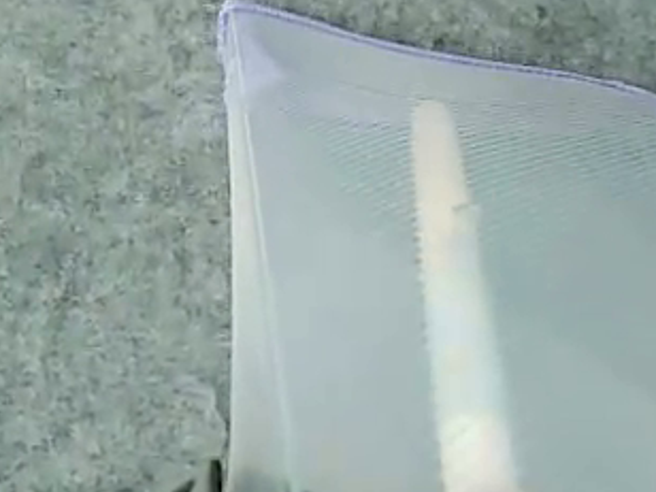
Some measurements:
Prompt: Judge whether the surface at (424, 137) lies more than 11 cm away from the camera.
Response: Yes

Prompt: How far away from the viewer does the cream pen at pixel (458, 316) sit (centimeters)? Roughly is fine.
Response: 24 cm

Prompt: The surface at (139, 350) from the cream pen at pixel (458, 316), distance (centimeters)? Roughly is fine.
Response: 8 cm

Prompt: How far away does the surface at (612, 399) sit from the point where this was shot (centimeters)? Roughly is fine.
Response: 24 cm

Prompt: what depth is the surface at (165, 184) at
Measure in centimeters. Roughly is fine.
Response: 26 cm

